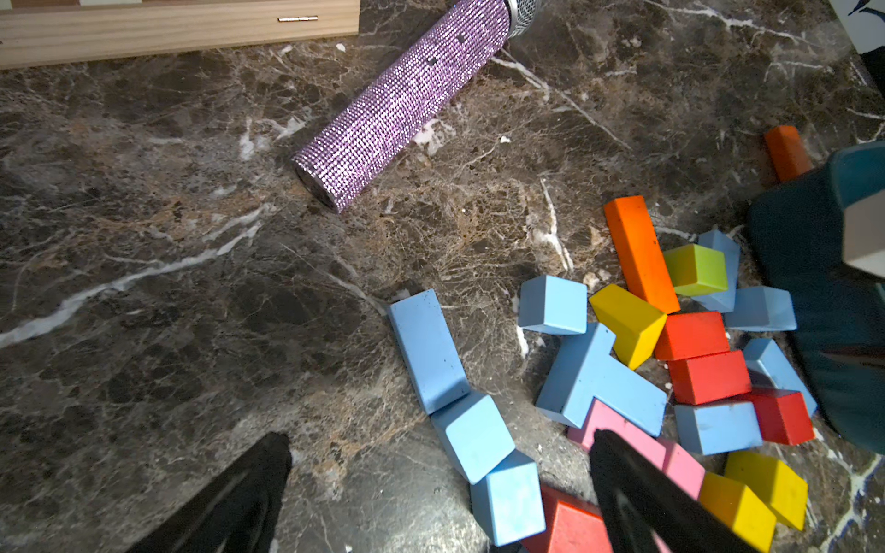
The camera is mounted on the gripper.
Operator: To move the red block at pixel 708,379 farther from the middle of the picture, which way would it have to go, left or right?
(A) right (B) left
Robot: (A)
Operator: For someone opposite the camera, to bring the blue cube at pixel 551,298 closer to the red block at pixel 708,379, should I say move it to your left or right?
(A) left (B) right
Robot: (A)
